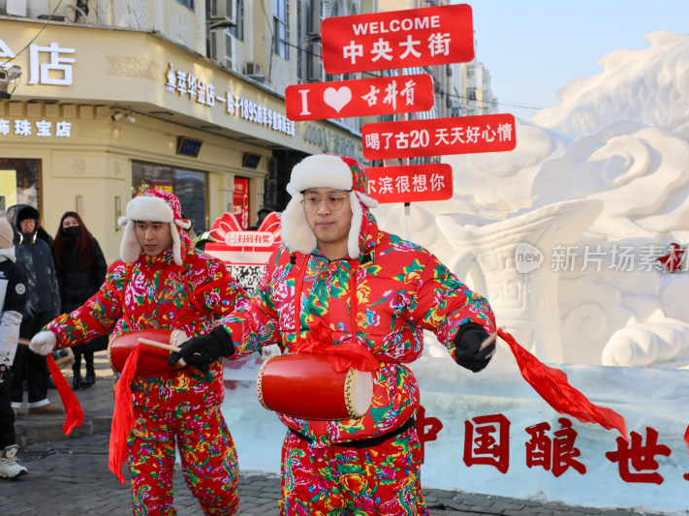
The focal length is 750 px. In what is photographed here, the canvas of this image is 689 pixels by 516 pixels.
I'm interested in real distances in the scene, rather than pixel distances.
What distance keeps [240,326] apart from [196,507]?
6.53 ft

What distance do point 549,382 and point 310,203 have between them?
3.08ft

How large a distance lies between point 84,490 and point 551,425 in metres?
2.62

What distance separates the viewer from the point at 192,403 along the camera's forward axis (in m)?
2.92

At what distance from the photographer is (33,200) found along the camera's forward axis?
33.6 feet

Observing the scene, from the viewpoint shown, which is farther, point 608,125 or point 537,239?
point 608,125

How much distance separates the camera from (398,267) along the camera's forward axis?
219cm

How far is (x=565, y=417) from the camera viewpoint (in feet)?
13.0

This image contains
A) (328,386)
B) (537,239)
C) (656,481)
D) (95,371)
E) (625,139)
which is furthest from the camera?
(95,371)

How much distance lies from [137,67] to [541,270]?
7.21 meters

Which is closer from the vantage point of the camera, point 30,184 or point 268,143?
point 30,184

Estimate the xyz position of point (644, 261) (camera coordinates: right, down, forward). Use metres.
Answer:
(1.99, 0.03, 4.97)

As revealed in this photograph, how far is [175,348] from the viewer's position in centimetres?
252

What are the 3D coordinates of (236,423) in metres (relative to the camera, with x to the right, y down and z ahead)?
(-0.68, 1.04, 4.72)

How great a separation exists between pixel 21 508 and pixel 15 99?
715 centimetres

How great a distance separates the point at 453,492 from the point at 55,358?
7.36ft

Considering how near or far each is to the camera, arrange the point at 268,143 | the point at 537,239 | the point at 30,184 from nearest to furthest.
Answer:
the point at 537,239
the point at 30,184
the point at 268,143

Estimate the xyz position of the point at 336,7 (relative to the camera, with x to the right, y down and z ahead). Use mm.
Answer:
(-216, -6972, 20843)

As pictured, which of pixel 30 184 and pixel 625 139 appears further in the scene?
pixel 30 184

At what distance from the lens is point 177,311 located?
9.71 ft

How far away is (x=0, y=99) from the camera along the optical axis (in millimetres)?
9244

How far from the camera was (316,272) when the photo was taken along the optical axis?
224 cm

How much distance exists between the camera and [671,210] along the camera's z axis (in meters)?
5.64
